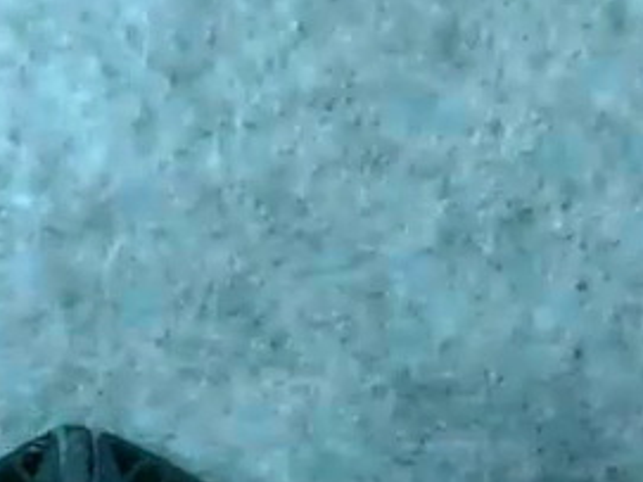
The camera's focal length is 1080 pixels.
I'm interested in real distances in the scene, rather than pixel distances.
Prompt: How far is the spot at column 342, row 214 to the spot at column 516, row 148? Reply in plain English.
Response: The segment joining the spot at column 342, row 214 and the spot at column 516, row 148 has a length of 2.2 centimeters.

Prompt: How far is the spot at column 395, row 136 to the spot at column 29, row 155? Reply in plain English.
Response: The segment joining the spot at column 395, row 136 and the spot at column 29, row 155 has a length of 4.2 centimeters.

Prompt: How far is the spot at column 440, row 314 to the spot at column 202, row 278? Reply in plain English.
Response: The segment joining the spot at column 440, row 314 and the spot at column 202, row 278 has a length of 2.9 centimeters.

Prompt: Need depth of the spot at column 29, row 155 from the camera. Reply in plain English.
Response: Relative to the camera, the spot at column 29, row 155 sits at a depth of 11.6 centimeters.

